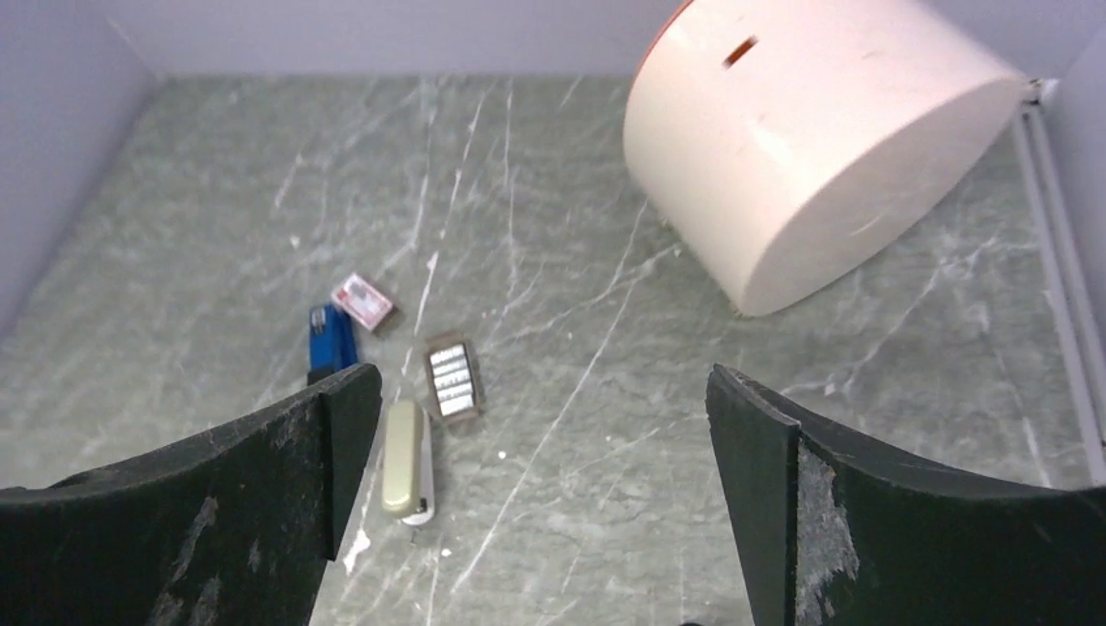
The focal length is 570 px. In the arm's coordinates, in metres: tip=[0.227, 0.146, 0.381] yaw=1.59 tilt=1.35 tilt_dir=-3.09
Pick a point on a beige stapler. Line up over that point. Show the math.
Beige stapler: pixel (408, 462)
Spot straight below the gripper: (621, 534)
Gap right in the picture ≈ -0.174 m
Gap up in the picture ≈ 0.053 m
Picture right, in the arm's axes = (cos(yaw), sin(yaw)) = (cos(1.59), sin(1.59)) = (-0.019, 1.000)
Picture up, in the arm's axes = (-sin(yaw), cos(yaw)) = (-1.000, -0.019)
Move = gap right × picture right + gap up × picture up = -0.174 × (-0.019, 1.000) + 0.053 × (-1.000, -0.019) = (-0.050, -0.175) m
Goal = tip + move = (0.227, 0.146) + (-0.050, -0.175) = (0.177, -0.029) m
Length of the move = √((-0.050)² + (-0.175)²) = 0.182 m
Lined up before moving (within 0.02 m)? 0.182 ≥ 0.02, so no
